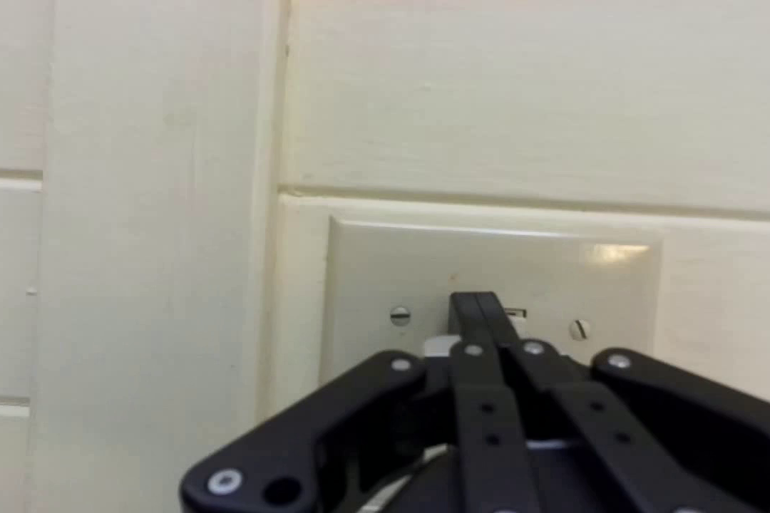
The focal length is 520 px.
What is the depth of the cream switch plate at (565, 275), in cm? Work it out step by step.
Physical size ≈ 10.9 cm
Edges: (326, 299), (653, 313)
Size in pixels = √((653 - 326)² + (313 - 299)²) = 327 px
Distance = focal length · physical size / size in pixels = 520 · 10.9 / 327 = 17.3 cm
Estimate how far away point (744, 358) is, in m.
0.175
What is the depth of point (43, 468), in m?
0.171
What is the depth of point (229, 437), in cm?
16.8
